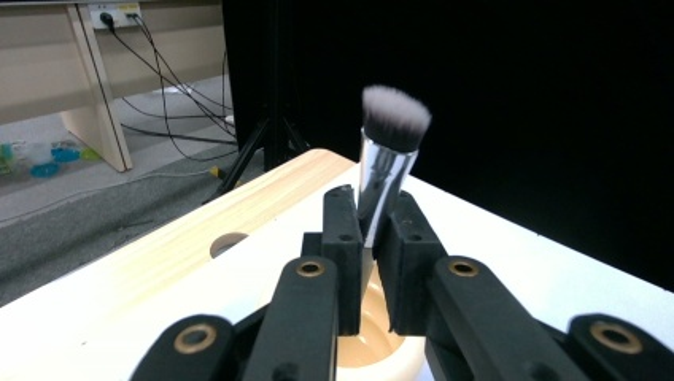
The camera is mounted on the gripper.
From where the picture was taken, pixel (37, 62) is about 1093 millimetres away.
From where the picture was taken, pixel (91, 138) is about 1546 millimetres away.
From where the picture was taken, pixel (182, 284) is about 308 millimetres away.
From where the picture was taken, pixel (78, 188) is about 1377 millimetres away.
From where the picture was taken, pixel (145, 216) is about 1292 millimetres away.
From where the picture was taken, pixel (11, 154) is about 1467 millimetres away.
